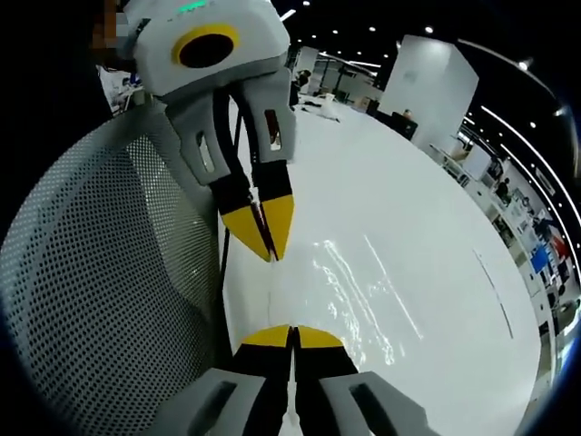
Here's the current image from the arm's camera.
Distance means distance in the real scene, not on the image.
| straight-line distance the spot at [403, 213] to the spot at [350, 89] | 5.376m |
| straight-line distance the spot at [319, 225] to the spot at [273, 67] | 0.207m |
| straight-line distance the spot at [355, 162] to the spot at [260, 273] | 0.398m |
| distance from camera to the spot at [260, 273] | 0.193m |
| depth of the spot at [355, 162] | 0.457m |
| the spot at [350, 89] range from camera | 3.948m |
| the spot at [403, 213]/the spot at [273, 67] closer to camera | the spot at [273, 67] |
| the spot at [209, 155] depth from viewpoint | 0.106m |
